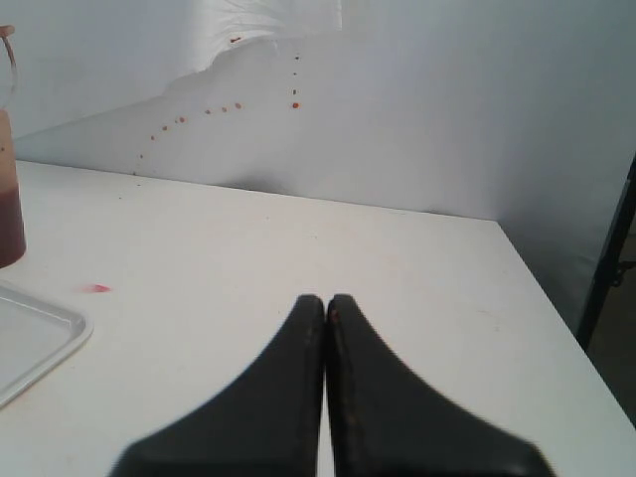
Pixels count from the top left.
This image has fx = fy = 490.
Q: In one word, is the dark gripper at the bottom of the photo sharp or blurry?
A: Blurry
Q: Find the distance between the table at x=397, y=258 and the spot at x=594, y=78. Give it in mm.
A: The real-world distance between the table at x=397, y=258 and the spot at x=594, y=78 is approximately 372 mm.
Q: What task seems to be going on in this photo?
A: It isn't clear, as the gripper is over an empty part of the table and isn't visibly holding anything.
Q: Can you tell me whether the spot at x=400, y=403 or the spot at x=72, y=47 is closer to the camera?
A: From the camera's viewpoint, the closer of the spot at x=400, y=403 and the spot at x=72, y=47 is the spot at x=400, y=403.
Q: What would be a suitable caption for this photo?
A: A dark gripper points over a mostly empty white table with a tray at its left edge and red spots on the wall behind.
